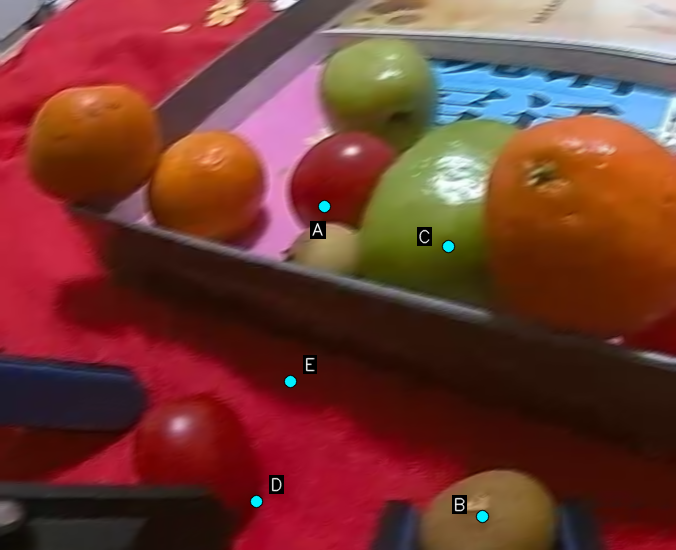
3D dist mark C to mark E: 5.5 centimeters
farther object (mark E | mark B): Mark E
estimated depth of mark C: 12.6 centimeters
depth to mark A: 16.4 centimeters
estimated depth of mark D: 13.3 centimeters
